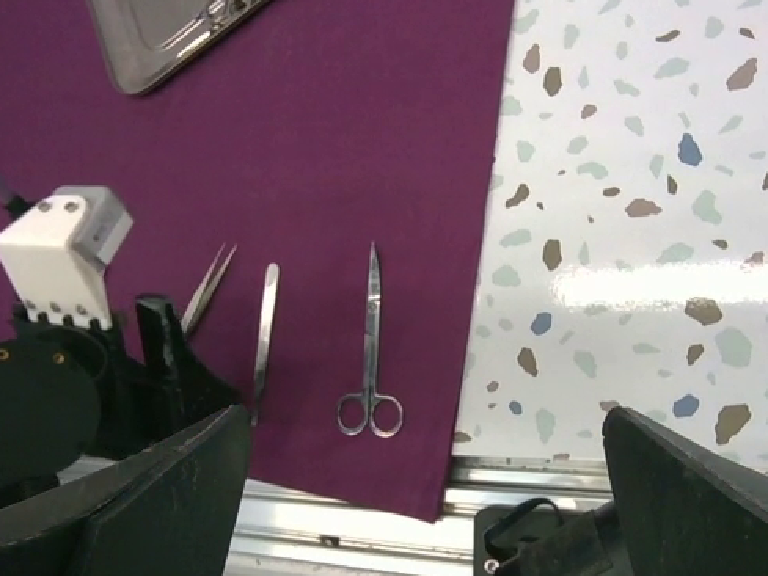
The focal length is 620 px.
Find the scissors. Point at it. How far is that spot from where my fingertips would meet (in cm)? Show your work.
Where the fingertips would meet: at (426, 423), depth ≈ 14.9 cm
Scissors: at (368, 397), depth ≈ 43.6 cm
Forward = object depth − fingertip depth = 43.6 − 14.9 = 28.7 cm
Right of the fingertips ≈ -4.3 cm
Down from the fingertips ≈ 1.7 cm
Total distance = √(forward² + right² + down²) = √(28.7² + (-4.3)² + 1.7²) = 29.1 cm
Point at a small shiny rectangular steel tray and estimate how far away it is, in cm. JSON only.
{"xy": [159, 13], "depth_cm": 55.4}
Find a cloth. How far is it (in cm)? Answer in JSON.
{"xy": [333, 127], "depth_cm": 47.2}
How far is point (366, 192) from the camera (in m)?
0.46
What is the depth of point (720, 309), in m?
0.36
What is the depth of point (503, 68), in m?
0.43
